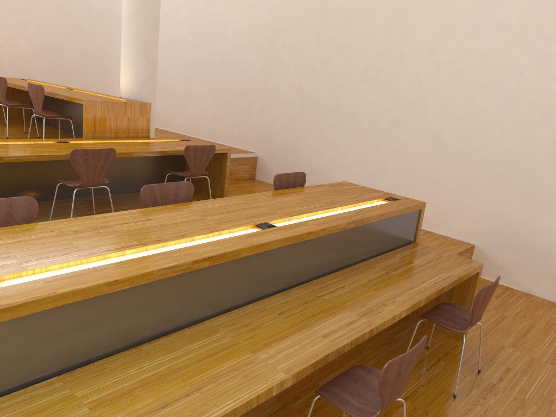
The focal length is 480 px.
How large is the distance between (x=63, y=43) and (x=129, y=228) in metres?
6.93

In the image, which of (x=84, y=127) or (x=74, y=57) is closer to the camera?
(x=84, y=127)

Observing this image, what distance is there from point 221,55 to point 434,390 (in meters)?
5.59

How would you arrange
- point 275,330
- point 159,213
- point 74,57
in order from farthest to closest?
point 74,57 → point 159,213 → point 275,330

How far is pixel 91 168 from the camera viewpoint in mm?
3850

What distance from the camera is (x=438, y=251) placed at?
3.57 meters

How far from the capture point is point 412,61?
5.12 meters

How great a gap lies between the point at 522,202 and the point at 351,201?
83.0 inches

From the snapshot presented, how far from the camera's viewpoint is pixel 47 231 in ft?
7.11

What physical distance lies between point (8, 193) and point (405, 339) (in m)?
3.66

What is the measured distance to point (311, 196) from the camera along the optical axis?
345 cm

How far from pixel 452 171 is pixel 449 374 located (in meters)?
2.48

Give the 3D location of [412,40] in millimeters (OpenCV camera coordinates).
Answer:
(1421, -1771, 5091)

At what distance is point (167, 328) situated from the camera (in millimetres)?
2037

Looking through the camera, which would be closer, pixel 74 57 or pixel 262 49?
pixel 262 49

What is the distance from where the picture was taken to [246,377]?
5.92ft

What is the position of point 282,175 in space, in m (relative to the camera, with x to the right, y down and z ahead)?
(0.04, -0.25, 3.70)

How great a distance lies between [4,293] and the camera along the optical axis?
157 cm

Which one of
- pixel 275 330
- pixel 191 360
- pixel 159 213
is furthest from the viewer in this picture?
pixel 159 213

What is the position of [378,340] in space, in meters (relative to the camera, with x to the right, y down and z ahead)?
(0.71, 0.94, 3.41)

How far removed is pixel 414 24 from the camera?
5.06m

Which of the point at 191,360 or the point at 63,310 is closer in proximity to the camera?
the point at 63,310

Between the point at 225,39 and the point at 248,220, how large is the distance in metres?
4.95
